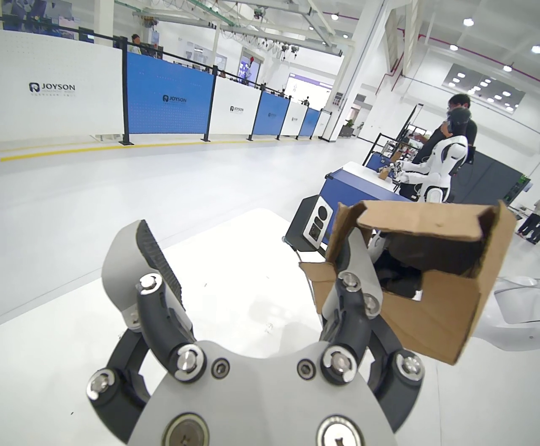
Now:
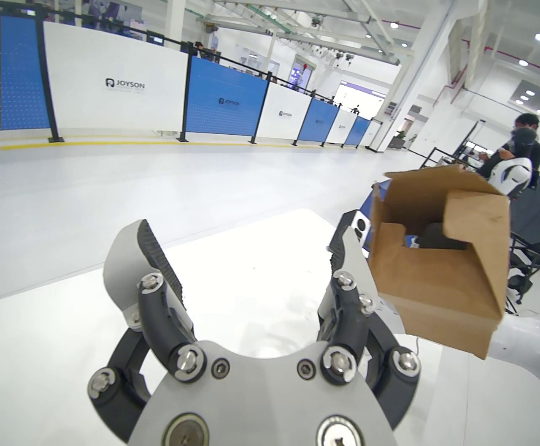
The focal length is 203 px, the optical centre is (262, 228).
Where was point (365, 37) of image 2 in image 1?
[309, 29]
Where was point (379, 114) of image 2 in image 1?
[328, 105]
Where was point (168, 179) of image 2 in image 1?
[114, 188]
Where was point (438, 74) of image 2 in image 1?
[378, 62]
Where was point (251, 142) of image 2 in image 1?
[204, 139]
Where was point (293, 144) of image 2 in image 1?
[249, 139]
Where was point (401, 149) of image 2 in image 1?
[351, 137]
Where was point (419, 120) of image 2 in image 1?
[364, 108]
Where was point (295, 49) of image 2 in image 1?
[241, 42]
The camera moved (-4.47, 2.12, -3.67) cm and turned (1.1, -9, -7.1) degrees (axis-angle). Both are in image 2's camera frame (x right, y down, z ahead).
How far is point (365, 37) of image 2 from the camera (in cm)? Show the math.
In image 1: (309, 29)
Lens distortion: too large to triangulate
Depth by eye: about 534.2 cm
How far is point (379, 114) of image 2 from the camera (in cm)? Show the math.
In image 1: (328, 105)
Lens distortion: small
Without the rotation = (328, 105) rotated by (-1.1, 9, 7.1) degrees = (380, 113)
Shift in x = 380 - 379 = 1 px, too small to triangulate
Depth by eye: about 593.9 cm
